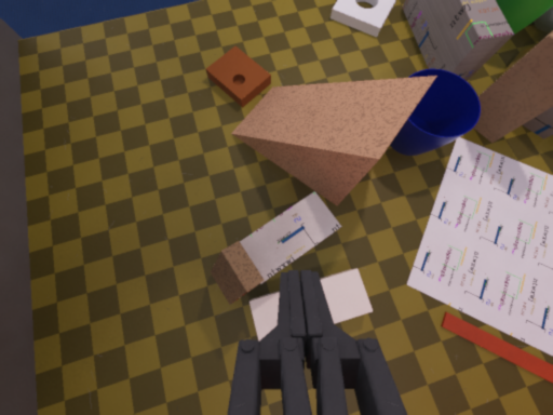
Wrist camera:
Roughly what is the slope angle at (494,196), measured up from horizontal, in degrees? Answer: 0 degrees.
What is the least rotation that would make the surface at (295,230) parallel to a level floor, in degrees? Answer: 0 degrees.
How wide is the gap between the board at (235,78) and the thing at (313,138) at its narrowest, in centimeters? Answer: 0.5 cm.
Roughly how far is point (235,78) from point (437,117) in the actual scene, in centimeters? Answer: 27.0 cm.
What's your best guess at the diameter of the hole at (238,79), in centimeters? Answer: 1.7 cm.
